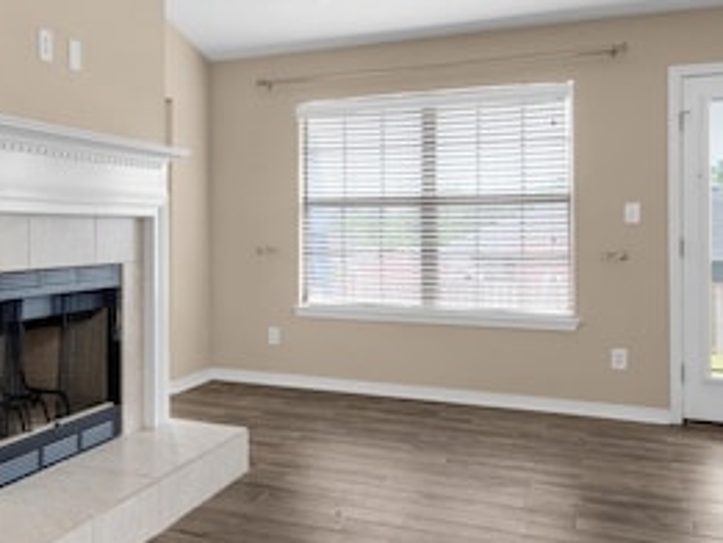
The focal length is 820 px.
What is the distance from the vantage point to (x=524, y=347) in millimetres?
5658

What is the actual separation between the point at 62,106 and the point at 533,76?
3352 millimetres

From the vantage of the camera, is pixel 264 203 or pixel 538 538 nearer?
pixel 538 538

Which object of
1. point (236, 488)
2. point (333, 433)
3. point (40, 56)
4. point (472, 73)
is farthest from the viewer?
point (472, 73)

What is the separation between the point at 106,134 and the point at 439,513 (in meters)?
2.12

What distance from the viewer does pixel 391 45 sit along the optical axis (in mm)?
5809

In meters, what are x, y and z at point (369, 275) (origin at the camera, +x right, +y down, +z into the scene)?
(0.02, 0.02, 5.97)

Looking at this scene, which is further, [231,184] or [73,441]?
[231,184]

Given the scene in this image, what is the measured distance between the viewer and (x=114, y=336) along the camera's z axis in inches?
144

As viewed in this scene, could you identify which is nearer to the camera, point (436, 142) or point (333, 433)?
point (333, 433)

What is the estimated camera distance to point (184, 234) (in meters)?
5.78

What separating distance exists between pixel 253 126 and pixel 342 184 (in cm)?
80

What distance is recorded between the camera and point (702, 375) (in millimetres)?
5461

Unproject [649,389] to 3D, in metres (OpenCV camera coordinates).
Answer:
(1.66, 0.69, 5.51)

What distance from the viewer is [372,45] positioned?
19.1 feet

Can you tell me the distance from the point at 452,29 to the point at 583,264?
172 centimetres

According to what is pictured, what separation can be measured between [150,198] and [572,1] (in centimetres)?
290

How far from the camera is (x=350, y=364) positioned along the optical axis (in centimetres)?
597

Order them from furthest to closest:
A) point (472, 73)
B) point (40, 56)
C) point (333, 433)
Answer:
point (472, 73), point (333, 433), point (40, 56)

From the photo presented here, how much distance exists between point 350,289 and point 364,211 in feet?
1.84

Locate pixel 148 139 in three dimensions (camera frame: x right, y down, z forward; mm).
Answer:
(-1039, -643, 3868)

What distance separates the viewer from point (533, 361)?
5.64m

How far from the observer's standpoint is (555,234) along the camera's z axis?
5.64m
